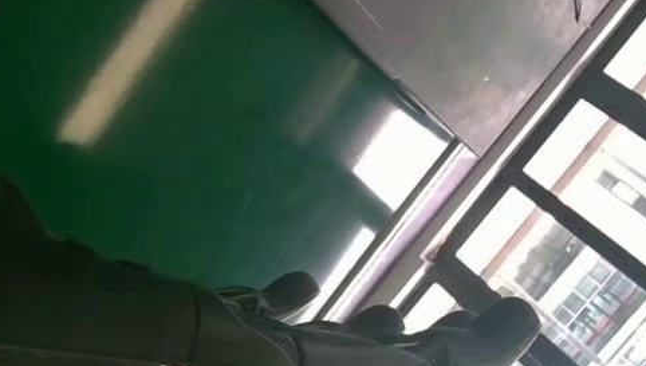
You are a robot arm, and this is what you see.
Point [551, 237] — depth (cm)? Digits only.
201.0
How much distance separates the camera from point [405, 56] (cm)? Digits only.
39.6
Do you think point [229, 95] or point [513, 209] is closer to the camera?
point [229, 95]
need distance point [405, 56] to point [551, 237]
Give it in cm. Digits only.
181.0
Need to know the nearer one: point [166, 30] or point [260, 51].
point [166, 30]
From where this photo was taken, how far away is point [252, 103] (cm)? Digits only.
35.5
